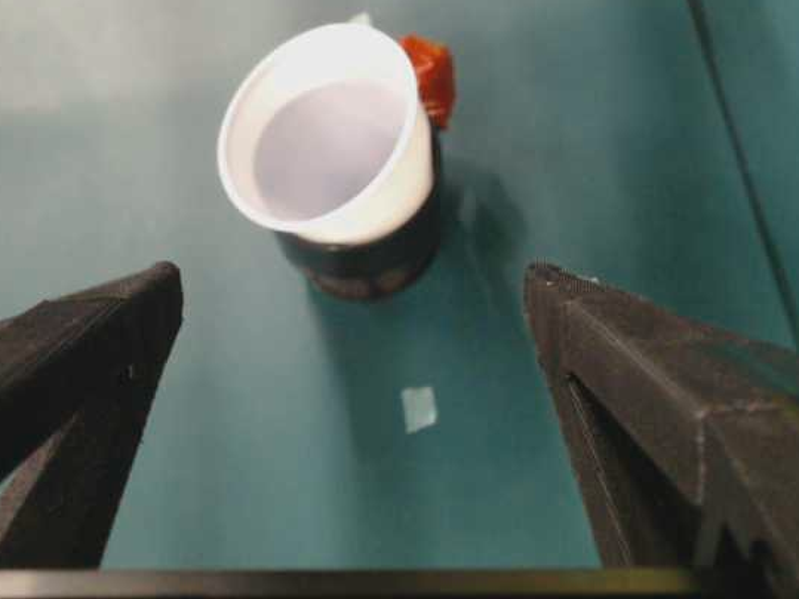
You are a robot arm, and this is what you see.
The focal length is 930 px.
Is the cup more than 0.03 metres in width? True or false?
true
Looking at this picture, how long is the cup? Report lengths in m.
approx. 0.106 metres
